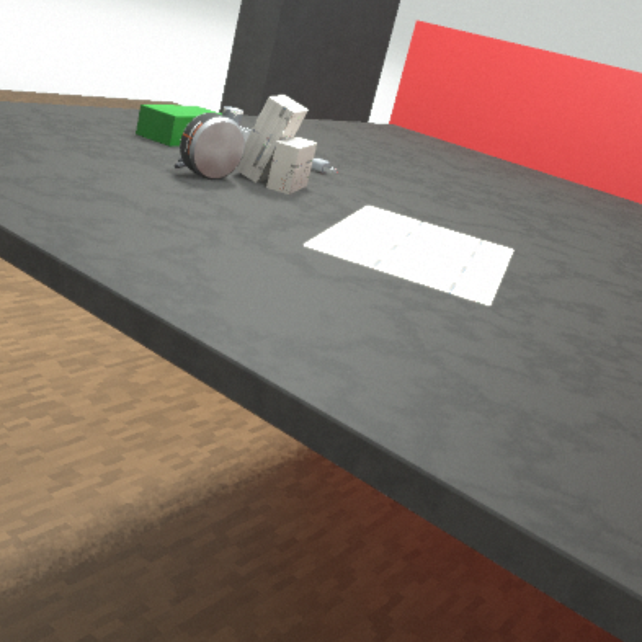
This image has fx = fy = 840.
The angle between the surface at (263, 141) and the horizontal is 90 degrees.
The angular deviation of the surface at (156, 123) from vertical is 0 degrees.
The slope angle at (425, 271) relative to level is 0 degrees.
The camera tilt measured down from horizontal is 20 degrees.
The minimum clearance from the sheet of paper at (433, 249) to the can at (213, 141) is 16.6 centimeters.
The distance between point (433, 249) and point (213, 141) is 31.6 centimeters.
